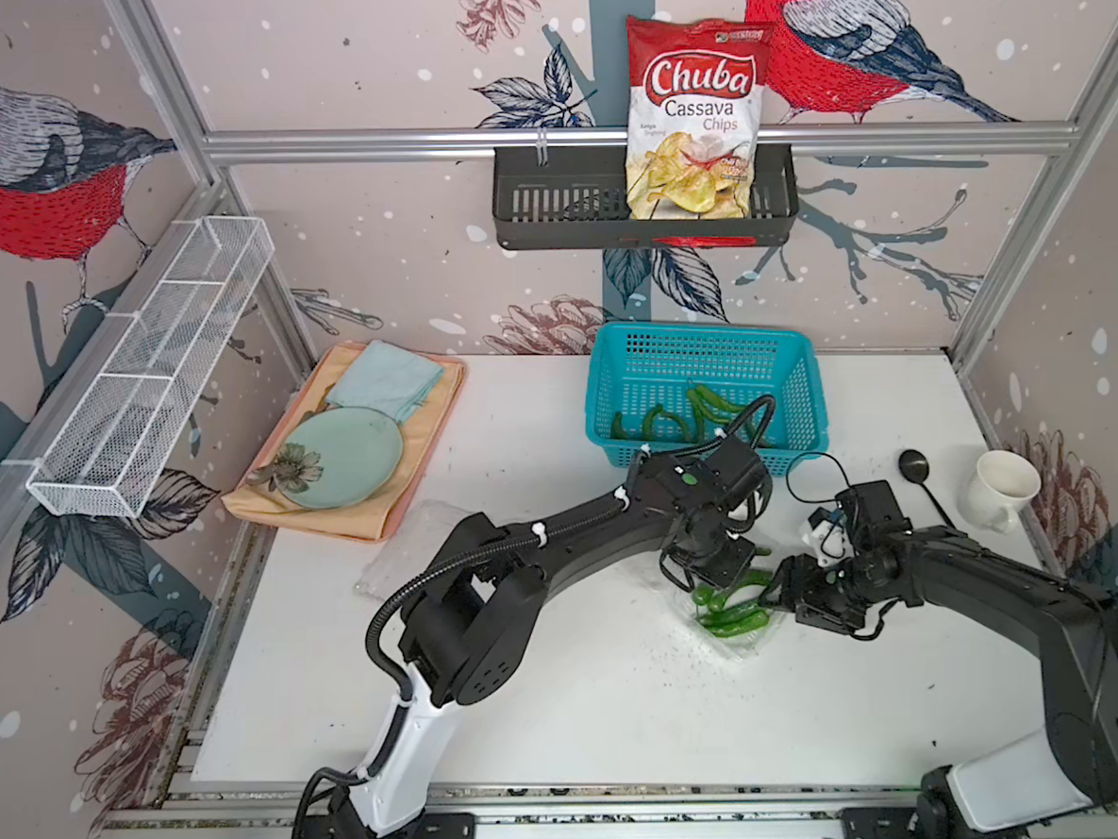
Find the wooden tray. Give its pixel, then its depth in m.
(352, 439), 1.090 m
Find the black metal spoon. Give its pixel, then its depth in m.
(913, 464), 1.058 m
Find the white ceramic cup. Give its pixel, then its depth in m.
(989, 502), 0.931 m
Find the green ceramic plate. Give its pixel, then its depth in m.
(340, 458), 1.076 m
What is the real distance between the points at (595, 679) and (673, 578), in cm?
20.8
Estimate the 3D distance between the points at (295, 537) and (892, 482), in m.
0.904
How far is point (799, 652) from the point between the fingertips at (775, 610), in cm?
6.0
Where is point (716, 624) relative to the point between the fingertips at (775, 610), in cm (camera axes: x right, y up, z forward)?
-8.0, -1.6, -0.9
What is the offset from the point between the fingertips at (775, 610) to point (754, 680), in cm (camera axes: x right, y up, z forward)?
-3.7, -8.0, -3.5
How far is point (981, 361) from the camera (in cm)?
123.3
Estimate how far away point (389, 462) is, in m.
1.063
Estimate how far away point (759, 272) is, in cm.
114.8
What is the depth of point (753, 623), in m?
0.887
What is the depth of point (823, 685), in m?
0.861
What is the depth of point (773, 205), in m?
0.954
